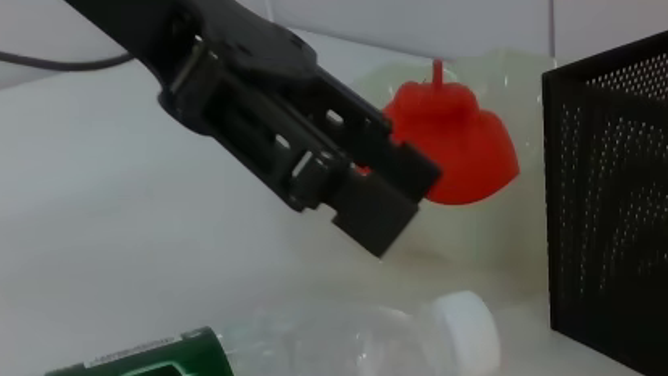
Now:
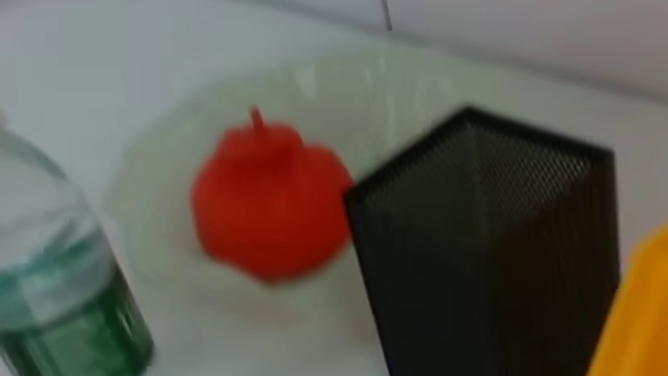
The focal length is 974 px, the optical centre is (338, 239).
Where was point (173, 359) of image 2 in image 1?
[318, 286]
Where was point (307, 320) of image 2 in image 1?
[460, 272]
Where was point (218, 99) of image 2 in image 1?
[394, 87]
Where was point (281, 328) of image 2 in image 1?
[432, 275]
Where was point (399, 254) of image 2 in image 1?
[598, 135]
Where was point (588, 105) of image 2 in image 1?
out of view
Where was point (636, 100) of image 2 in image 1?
out of view
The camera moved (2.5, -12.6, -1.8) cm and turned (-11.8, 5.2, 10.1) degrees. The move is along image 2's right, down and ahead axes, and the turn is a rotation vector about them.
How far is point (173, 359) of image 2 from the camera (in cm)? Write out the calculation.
Same point in image 1: (318, 286)
Lens distortion: small
With the camera's turn undone = (318, 286) rotated by (11.8, -5.2, -10.1) degrees = (219, 95)
Disparity in y = 95 - 359 = -264 px
Pixels from centre = 95 - 239 = -144 px
Depth = (focal length * move down - pixels from centre * move ahead) / disparity = (974 * (-12.6) - (-144) * (-1.8)) / (-264) = (-12272.4 - 259.2) / (-264) = -12531.6 / (-264) = 47.5 cm
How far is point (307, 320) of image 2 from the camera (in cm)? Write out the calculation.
Same point in image 1: (460, 272)
Lens distortion: small
With the camera's turn undone = (460, 272) rotated by (11.8, -5.2, -10.1) degrees = (358, 57)
Disparity in y = 57 - 320 = -263 px
Pixels from centre = 57 - 239 = -182 px
Depth = (focal length * move down - pixels from centre * move ahead) / disparity = (974 * (-12.6) - (-182) * (-1.8)) / (-263) = (-12272.4 - 327.6) / (-263) = -12600 / (-263) = 47.9 cm
